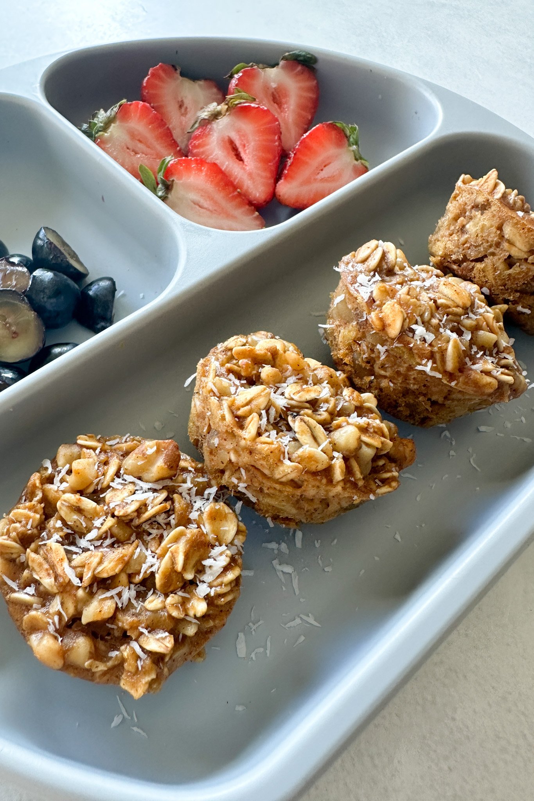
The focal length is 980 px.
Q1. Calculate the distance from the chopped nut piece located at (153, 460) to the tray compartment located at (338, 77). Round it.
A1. As the crow flies, the chopped nut piece located at (153, 460) to the tray compartment located at (338, 77) is 14 cm.

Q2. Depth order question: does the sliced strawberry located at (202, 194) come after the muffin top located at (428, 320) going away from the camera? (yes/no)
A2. yes

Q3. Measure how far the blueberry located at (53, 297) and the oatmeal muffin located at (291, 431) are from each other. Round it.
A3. The blueberry located at (53, 297) and the oatmeal muffin located at (291, 431) sit about 8 cm from each other.

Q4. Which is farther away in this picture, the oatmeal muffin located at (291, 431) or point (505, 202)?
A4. Given the oatmeal muffin located at (291, 431) and point (505, 202), the farther one from the lens is point (505, 202).

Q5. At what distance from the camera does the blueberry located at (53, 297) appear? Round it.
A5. The distance between the lens and the blueberry located at (53, 297) is 24 cm.

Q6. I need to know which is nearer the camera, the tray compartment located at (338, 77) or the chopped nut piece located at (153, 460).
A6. Checking the tray compartment located at (338, 77) against the chopped nut piece located at (153, 460), the one with less depth is the chopped nut piece.

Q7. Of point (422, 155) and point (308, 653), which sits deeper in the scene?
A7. Between point (422, 155) and point (308, 653), the object deeper in the scene is point (422, 155).

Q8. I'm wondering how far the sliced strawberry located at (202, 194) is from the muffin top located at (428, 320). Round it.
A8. Straight-line distance, the muffin top located at (428, 320) to the sliced strawberry located at (202, 194): 8 cm.

